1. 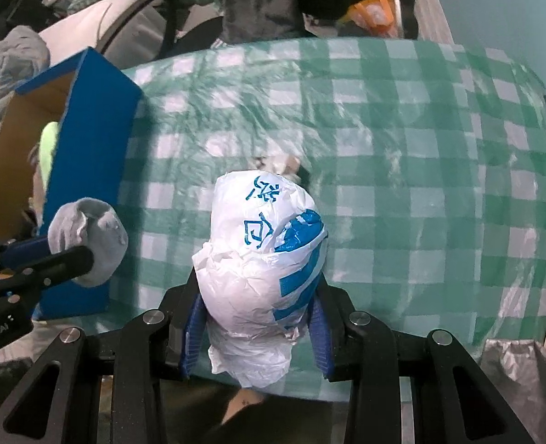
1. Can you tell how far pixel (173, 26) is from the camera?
approximately 0.612m
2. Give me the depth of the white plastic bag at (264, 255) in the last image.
approximately 0.085m
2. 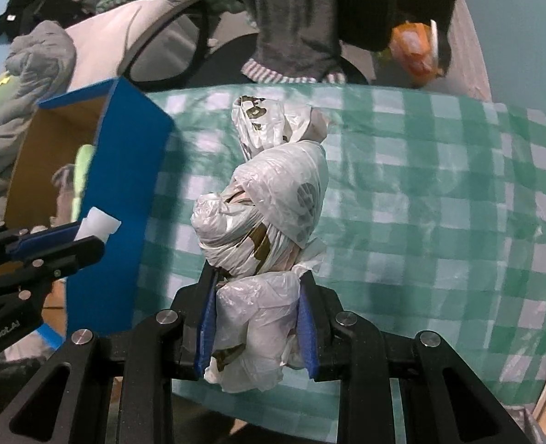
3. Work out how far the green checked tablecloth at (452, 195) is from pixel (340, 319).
approximately 0.237m
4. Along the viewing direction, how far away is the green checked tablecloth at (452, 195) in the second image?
approximately 0.246m
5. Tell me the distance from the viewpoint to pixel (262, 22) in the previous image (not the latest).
approximately 0.518m
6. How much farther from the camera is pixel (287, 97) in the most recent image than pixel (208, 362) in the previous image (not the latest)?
0.048m
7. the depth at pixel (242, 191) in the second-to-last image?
approximately 0.093m
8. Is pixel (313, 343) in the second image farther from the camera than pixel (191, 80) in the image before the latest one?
nope
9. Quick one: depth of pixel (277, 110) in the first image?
approximately 0.286m
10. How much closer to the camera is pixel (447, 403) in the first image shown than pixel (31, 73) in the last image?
0.649m
